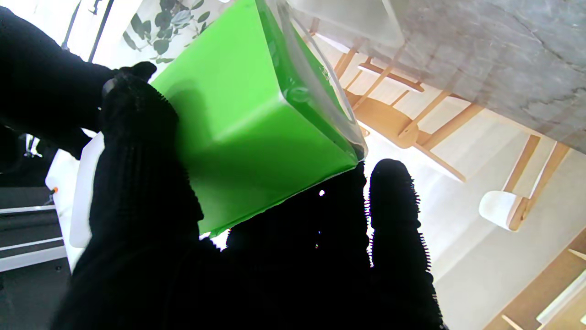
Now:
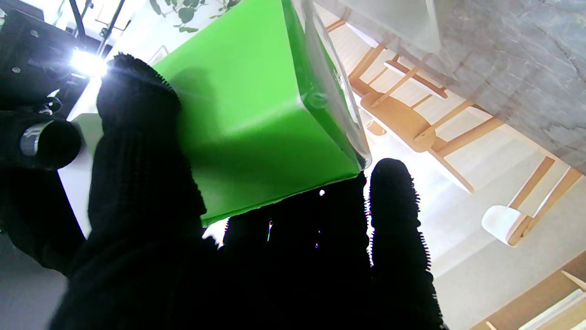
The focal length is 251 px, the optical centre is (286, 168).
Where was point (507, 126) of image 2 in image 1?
[487, 110]
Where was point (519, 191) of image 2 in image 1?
[511, 173]
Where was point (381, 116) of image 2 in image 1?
[362, 118]
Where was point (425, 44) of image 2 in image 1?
[389, 40]
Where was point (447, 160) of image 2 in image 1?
[433, 152]
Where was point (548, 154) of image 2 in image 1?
[532, 132]
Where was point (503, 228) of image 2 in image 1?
[501, 214]
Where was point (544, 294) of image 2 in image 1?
[556, 277]
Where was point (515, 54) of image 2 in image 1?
[479, 37]
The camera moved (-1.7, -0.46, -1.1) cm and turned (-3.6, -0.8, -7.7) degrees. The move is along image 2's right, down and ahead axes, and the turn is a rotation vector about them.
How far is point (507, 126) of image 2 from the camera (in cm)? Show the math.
In image 1: (487, 110)
Lens distortion: small
Without the rotation = (487, 110) rotated by (3.6, 0.8, 7.7) degrees = (503, 121)
Parallax in y = 121 - 126 = -5 px, too small to triangulate
Depth ≈ 38.9 cm
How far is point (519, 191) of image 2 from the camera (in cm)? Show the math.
In image 1: (511, 173)
Lens distortion: small
Without the rotation = (511, 173) rotated by (3.6, 0.8, 7.7) degrees = (515, 188)
Parallax in x = 515 - 519 = -4 px, too small to triangulate
Depth ≈ 35.3 cm
